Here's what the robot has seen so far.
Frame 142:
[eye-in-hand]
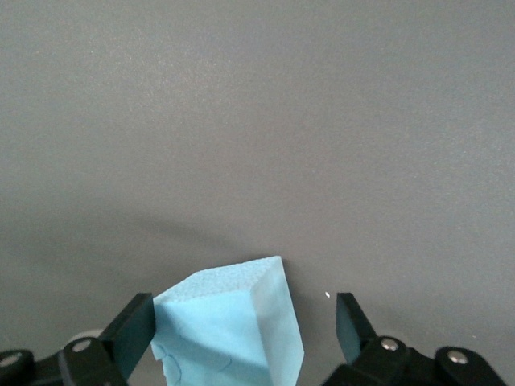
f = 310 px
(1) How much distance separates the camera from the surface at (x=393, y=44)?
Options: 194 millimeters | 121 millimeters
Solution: 194 millimeters
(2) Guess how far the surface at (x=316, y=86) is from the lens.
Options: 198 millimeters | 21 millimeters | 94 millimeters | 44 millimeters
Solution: 198 millimeters
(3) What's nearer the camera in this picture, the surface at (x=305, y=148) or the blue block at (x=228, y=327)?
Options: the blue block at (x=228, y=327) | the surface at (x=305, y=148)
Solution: the blue block at (x=228, y=327)
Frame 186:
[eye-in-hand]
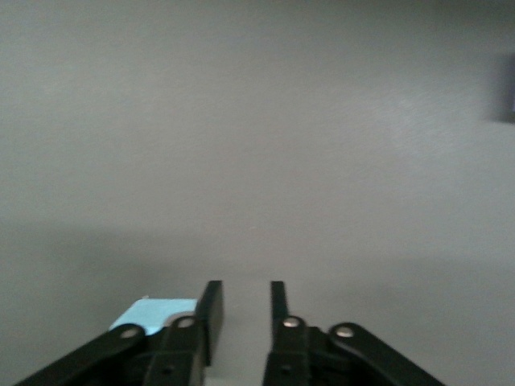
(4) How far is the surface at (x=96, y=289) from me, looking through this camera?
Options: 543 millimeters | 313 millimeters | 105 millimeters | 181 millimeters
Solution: 313 millimeters
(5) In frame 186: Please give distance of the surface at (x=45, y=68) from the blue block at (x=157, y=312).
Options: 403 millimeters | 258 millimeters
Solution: 258 millimeters
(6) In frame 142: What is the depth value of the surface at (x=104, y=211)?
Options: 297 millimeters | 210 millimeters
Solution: 210 millimeters
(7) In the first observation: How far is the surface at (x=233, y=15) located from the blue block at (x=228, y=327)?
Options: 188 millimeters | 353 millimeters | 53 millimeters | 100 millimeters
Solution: 188 millimeters
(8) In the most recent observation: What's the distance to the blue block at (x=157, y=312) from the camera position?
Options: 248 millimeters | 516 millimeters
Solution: 248 millimeters
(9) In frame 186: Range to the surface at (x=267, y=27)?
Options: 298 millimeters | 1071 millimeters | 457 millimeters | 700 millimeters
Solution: 298 millimeters
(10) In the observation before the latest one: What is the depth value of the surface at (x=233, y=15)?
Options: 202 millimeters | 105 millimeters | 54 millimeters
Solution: 202 millimeters
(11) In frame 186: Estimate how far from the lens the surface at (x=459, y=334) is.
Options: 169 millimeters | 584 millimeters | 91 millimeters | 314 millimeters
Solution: 314 millimeters
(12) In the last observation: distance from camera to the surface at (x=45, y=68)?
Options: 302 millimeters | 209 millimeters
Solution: 302 millimeters
